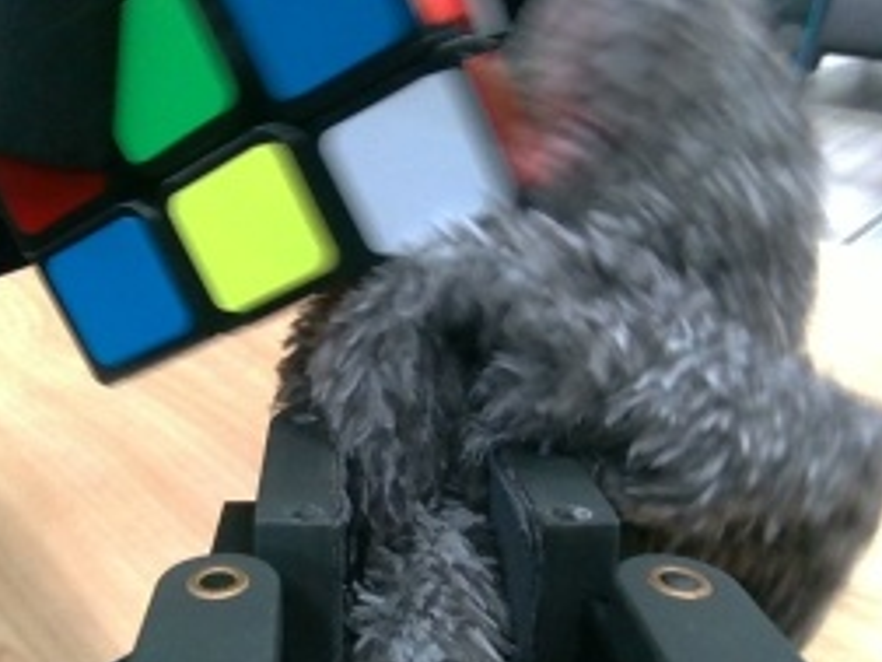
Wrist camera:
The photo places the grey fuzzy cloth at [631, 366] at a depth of 10 cm.
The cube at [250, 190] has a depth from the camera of 8 cm.
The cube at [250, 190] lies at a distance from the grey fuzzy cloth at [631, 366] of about 6 cm.
